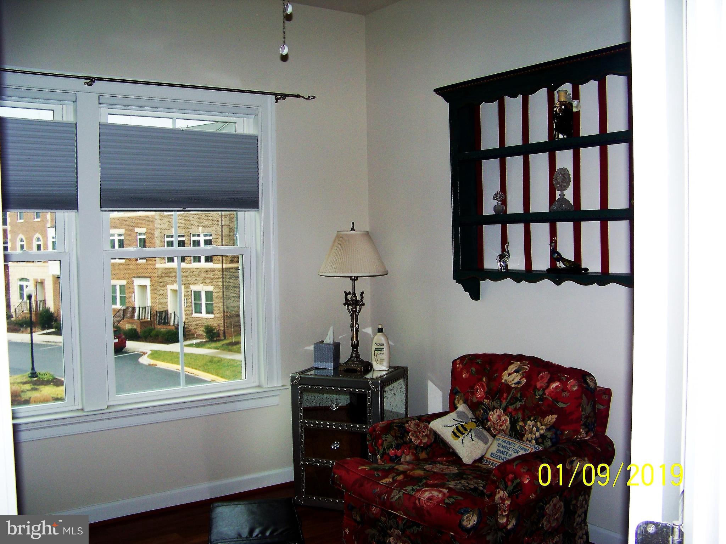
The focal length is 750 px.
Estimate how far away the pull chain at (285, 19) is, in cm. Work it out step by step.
Edges: (288, 0), (284, 61)
True size ≈ 17.1 cm
Size in the image = √((288 − 284)² + (61 − 0)²) = 61 px
Depth = focal length × true size ÷ size in the image = 750 × 17.1 ÷ 61 = 210.2 cm
